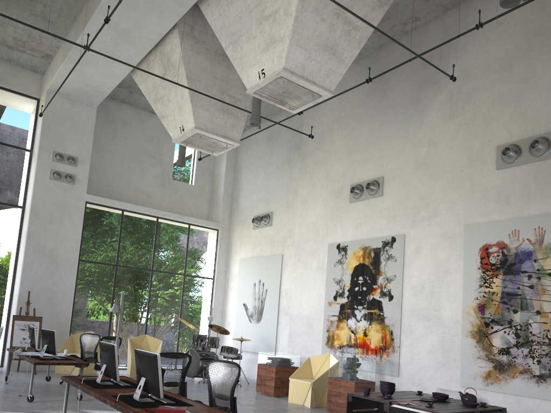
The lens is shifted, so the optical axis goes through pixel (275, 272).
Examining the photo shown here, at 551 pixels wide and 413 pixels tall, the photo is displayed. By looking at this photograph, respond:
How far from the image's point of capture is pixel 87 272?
92.4ft

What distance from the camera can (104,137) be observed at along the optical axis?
1504 centimetres

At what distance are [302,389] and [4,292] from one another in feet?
67.3

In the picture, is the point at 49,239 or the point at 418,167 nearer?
the point at 418,167

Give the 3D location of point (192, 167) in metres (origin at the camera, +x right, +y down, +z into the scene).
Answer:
(-2.99, -3.79, 17.10)

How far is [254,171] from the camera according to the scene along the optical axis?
16.1 metres

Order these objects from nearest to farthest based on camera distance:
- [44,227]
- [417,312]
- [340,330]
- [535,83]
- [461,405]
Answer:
[461,405], [535,83], [417,312], [340,330], [44,227]

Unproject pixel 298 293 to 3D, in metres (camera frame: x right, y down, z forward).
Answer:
(0.63, 0.57, 12.71)

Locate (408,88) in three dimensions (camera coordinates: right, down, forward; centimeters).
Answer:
(299, -413, 1061)

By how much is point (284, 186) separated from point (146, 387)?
10269mm

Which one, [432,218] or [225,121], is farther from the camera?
[225,121]

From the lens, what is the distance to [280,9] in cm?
774

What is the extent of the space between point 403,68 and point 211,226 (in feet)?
26.9

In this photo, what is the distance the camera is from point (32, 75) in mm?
13847

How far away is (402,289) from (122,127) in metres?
10.7

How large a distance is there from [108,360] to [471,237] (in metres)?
6.71

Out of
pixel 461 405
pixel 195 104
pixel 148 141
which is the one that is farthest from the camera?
pixel 148 141

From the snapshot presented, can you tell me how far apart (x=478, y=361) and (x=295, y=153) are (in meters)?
8.46

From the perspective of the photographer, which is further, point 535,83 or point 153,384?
point 535,83

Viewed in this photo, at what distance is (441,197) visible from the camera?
955cm

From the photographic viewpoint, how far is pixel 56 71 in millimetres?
12457

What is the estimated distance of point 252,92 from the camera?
872 cm

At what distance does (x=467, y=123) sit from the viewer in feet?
30.5
